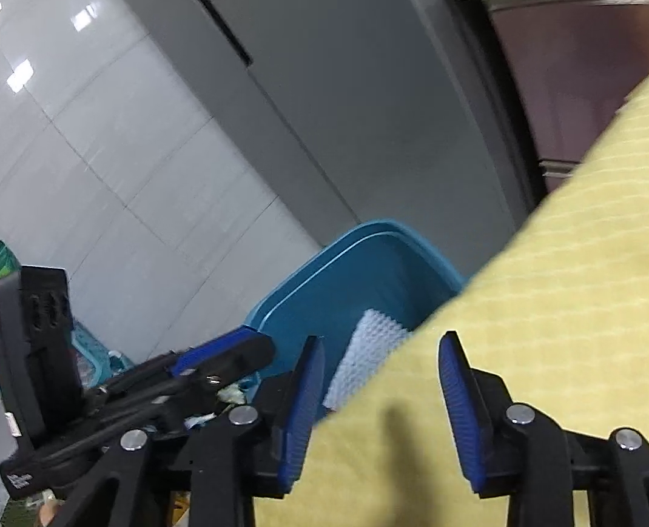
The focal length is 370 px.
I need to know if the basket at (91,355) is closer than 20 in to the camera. No.
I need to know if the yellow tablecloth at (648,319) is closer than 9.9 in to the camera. Yes.
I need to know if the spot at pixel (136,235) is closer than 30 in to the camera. No.
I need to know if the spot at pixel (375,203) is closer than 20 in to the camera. No.
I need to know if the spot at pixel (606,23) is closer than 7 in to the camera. No.
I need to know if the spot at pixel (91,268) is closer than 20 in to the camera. No.
